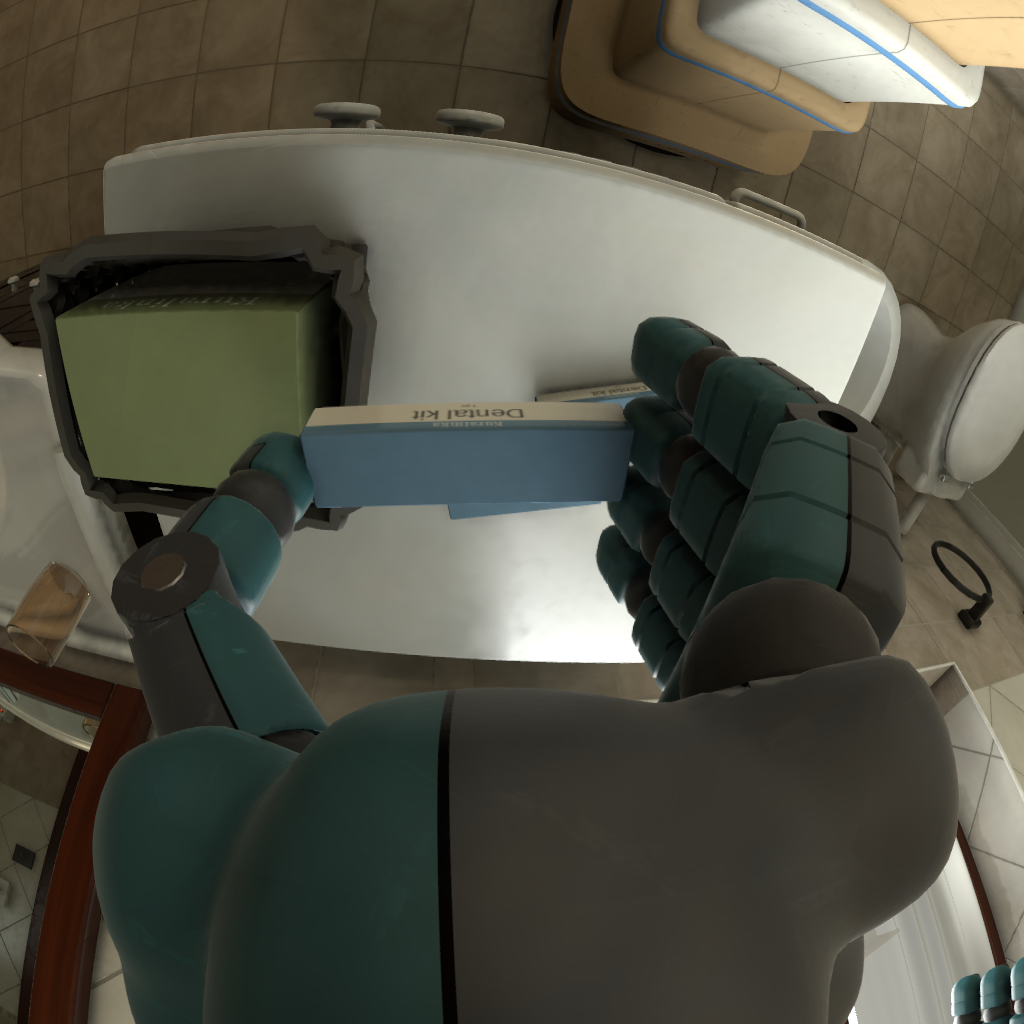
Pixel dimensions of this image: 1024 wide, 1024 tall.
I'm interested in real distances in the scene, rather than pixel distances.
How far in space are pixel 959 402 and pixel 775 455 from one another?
4.108ft

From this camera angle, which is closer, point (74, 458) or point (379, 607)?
point (74, 458)

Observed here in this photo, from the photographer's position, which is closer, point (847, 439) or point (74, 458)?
point (847, 439)

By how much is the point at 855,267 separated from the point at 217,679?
409 millimetres

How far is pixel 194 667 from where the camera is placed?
8.0 centimetres

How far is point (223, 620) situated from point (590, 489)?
0.12 m

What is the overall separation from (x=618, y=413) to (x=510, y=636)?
0.35m

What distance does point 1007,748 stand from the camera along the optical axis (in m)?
0.57

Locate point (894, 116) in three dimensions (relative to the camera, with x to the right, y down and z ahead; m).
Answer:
(0.976, -1.009, 0.717)

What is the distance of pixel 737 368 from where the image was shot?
10.8 cm

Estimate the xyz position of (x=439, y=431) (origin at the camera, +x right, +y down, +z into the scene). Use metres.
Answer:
(-0.022, -0.025, 0.152)

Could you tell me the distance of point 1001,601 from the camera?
0.97 m

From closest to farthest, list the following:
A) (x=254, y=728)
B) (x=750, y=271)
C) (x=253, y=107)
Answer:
1. (x=254, y=728)
2. (x=750, y=271)
3. (x=253, y=107)

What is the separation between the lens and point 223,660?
0.272 ft

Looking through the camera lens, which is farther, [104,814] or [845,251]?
[845,251]

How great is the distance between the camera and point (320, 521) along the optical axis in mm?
242

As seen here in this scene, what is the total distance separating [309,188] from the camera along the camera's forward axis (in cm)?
22.8

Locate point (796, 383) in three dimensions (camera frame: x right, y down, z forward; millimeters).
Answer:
(68, -31, 103)

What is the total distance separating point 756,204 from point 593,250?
3.292 feet

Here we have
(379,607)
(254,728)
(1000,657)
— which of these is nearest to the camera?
(254,728)

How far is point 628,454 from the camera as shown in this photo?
16.3 cm

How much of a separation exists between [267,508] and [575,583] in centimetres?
33.6

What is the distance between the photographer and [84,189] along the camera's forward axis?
28.24 inches
